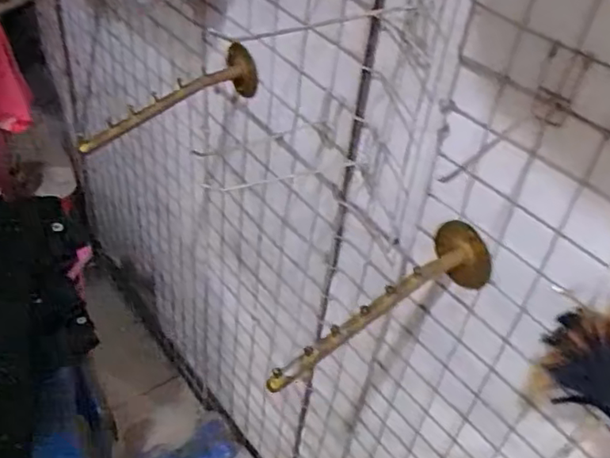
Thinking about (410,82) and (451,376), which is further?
(451,376)

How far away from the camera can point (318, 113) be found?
739 mm

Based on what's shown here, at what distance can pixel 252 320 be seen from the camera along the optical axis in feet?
3.836

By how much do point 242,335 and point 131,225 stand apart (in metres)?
0.504

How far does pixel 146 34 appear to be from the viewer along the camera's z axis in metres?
1.038

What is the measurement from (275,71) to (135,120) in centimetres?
19.0

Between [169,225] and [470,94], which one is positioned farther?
[169,225]

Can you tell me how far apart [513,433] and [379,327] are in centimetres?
21.5

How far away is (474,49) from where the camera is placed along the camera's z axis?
20.85 inches

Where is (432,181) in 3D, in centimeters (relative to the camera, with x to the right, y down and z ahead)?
(13.2, -4.9, 63.2)

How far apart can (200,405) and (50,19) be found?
1028 millimetres

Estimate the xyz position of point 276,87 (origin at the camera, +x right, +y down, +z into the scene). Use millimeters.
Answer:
(-37, -187, 802)

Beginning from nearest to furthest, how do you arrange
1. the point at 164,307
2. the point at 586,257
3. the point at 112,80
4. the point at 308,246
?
the point at 586,257
the point at 308,246
the point at 112,80
the point at 164,307

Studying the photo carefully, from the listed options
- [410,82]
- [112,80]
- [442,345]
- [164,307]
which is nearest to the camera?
[410,82]

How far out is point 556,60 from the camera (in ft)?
1.537

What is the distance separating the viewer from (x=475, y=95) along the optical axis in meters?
0.547

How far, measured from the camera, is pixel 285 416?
1199 mm

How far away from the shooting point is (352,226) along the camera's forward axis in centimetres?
77.4

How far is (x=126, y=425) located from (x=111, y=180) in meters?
0.652

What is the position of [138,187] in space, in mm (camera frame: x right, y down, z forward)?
(-393, -98, 1426)

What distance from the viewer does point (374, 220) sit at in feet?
2.389

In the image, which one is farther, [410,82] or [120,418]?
[120,418]

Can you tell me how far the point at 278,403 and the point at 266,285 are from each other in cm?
29.4
